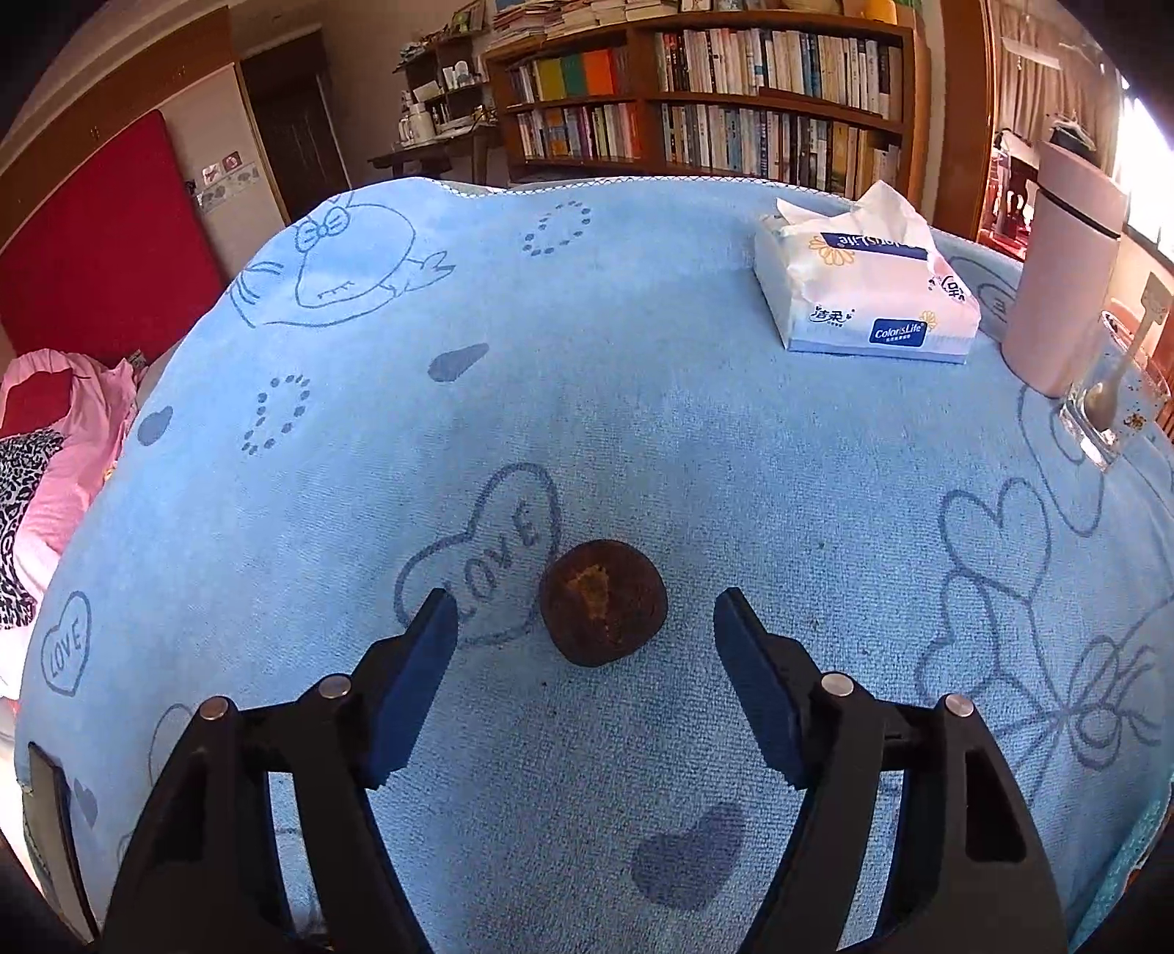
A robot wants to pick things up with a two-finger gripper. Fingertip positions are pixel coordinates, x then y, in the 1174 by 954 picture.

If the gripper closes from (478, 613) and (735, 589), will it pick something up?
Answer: Yes

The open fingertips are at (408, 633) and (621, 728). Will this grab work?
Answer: No

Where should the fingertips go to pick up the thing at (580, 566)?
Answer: [[514, 631], [693, 580]]

